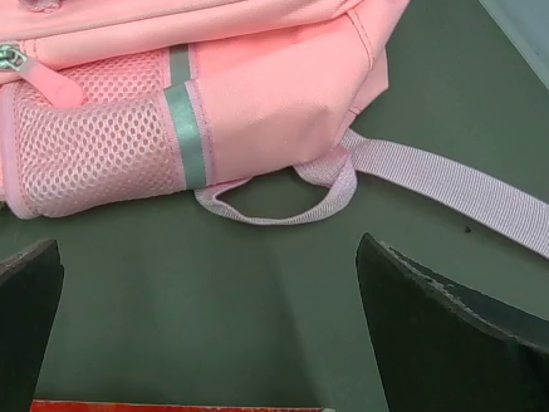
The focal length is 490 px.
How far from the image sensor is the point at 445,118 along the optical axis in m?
0.280

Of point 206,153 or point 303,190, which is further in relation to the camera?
point 303,190

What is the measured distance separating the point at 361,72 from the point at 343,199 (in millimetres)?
58

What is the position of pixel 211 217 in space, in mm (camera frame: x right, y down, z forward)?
(-30, 6, 235)

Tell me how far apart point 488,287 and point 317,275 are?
0.077m

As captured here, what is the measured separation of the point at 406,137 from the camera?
0.271m

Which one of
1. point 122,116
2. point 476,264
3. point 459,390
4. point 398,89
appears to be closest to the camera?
point 459,390

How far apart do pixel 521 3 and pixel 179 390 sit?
1.076 ft

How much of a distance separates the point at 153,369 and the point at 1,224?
3.99 inches

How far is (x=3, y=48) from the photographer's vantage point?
0.664ft

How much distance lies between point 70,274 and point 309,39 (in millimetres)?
149

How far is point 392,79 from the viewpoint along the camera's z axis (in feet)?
0.955

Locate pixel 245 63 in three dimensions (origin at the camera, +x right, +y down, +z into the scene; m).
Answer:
(-0.012, -0.061, 0.207)

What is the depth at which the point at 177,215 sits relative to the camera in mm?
234

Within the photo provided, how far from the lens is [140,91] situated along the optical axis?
216mm

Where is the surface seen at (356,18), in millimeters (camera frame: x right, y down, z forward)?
(36, -84, 221)

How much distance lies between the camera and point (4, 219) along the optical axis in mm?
223

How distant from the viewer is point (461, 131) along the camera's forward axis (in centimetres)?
27.6

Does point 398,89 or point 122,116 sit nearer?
point 122,116

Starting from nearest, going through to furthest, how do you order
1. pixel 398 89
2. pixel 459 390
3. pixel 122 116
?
pixel 459 390, pixel 122 116, pixel 398 89

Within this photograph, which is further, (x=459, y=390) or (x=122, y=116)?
(x=122, y=116)

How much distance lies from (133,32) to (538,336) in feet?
0.627

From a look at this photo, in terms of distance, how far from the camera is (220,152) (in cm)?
20.5
